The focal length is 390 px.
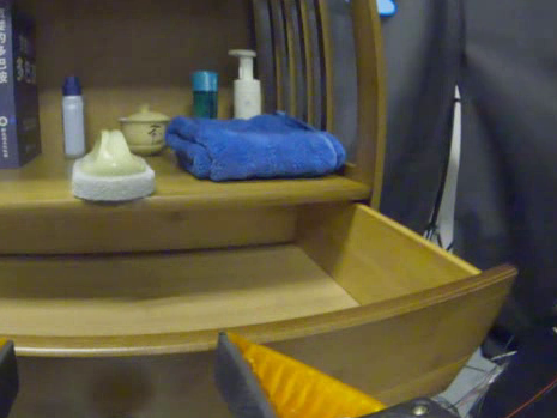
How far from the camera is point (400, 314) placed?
0.207 metres

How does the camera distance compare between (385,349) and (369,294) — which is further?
(369,294)

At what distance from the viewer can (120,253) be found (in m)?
0.451

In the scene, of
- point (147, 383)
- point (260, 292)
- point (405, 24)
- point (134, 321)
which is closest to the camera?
point (147, 383)

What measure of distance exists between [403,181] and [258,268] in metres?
0.697

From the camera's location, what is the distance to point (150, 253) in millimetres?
464

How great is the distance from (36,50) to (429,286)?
67.9 cm

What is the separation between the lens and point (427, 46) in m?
0.935

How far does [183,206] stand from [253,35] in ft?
1.590

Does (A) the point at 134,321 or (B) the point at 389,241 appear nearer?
(A) the point at 134,321

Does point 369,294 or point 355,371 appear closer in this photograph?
point 355,371

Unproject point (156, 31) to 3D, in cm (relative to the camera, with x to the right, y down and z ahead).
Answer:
(-18.9, -35.8, 60.1)

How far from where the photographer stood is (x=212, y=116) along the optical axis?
601 millimetres

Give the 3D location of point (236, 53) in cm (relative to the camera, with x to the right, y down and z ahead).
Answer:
(-5.0, -28.5, 59.1)

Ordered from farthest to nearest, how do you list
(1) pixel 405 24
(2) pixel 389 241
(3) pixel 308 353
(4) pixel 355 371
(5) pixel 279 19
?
(1) pixel 405 24, (5) pixel 279 19, (2) pixel 389 241, (4) pixel 355 371, (3) pixel 308 353

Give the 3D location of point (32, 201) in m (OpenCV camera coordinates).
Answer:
(-0.201, -0.006, 0.279)

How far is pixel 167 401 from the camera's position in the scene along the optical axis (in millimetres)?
167

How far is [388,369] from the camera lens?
0.228 meters

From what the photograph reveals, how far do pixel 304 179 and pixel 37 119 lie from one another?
0.454 meters

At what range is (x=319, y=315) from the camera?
0.201m

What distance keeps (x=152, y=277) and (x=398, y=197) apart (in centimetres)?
79.6

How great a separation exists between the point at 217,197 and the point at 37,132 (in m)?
0.407

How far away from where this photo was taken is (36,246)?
0.405 meters
